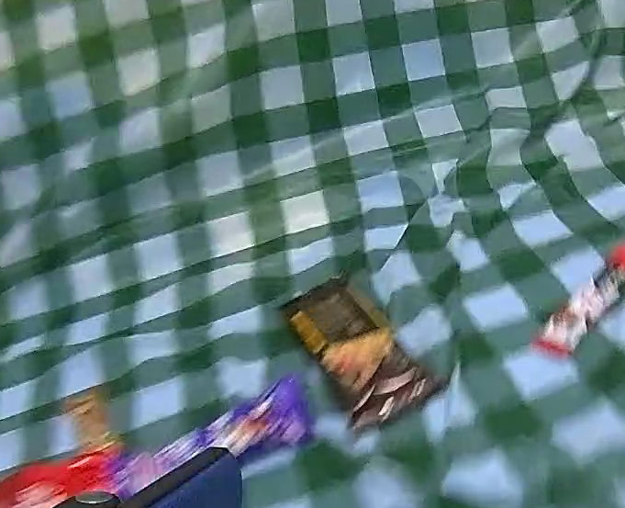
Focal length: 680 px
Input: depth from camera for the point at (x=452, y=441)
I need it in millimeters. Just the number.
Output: 318
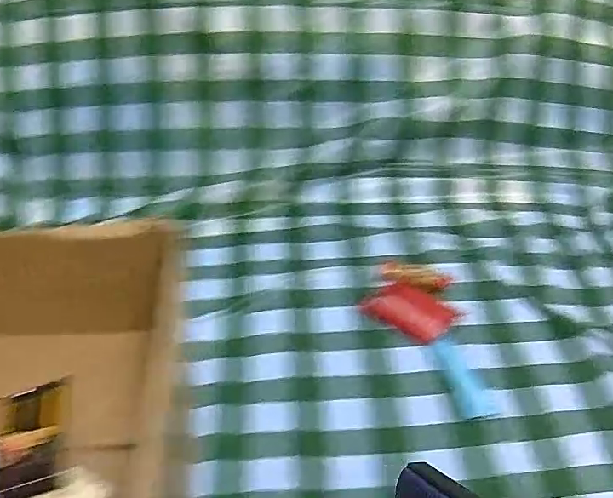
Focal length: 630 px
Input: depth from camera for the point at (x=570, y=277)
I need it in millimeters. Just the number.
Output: 611
